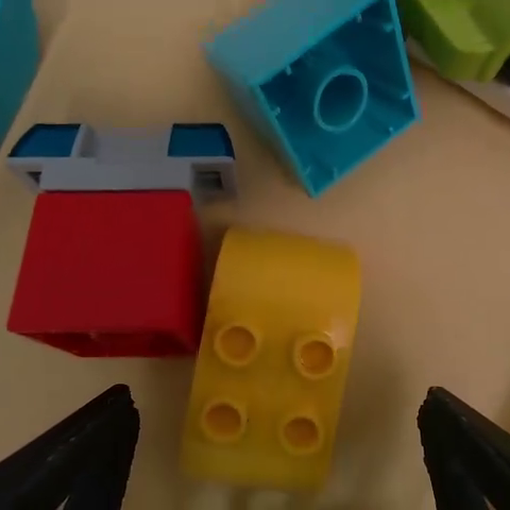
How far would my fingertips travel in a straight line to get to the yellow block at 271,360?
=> roughly 1.6 centimeters
